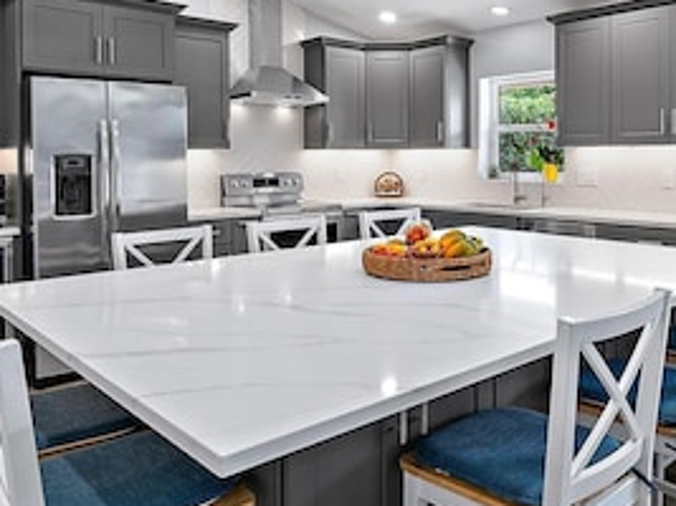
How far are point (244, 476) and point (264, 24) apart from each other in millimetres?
4628

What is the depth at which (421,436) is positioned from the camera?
1.80 m

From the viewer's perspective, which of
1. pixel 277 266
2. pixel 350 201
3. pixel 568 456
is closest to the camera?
pixel 568 456

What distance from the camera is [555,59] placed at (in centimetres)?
484

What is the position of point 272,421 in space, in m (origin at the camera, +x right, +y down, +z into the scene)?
(-0.10, 0.26, 1.16)

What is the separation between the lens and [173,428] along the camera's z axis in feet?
3.83

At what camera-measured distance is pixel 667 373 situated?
7.15 ft

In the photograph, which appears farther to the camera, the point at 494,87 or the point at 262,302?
the point at 494,87

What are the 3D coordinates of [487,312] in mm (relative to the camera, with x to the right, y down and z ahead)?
(409, 150, 1827)

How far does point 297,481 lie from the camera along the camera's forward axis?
1590 millimetres

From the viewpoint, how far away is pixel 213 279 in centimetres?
241

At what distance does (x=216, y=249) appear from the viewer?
4966mm

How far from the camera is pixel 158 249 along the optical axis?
433cm

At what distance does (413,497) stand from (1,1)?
13.3ft

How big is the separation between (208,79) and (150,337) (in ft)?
12.4

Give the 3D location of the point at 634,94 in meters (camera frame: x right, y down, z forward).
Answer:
(1.99, -1.06, 4.28)

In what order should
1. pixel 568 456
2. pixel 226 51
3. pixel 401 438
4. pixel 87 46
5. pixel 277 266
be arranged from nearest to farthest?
pixel 568 456 → pixel 401 438 → pixel 277 266 → pixel 87 46 → pixel 226 51

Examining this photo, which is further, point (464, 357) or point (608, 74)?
point (608, 74)

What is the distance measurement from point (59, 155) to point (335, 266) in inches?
91.4

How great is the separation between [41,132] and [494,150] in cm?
356

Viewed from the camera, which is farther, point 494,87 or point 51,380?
point 494,87

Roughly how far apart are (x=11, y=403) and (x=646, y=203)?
4473mm

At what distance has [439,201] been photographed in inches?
242
